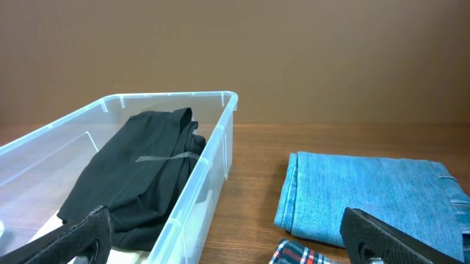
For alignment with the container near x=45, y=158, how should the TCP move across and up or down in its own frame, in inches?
Left: 10.8in; down: 4.3in.
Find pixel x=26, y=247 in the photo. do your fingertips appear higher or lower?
Higher.
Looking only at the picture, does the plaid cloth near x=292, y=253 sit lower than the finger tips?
Yes.
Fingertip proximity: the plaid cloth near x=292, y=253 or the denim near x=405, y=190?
The plaid cloth.
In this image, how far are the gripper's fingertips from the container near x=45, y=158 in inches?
14.5in.
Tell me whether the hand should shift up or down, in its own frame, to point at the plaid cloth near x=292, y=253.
Down.
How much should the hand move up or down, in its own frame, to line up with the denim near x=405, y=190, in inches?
Down: 4.8in.
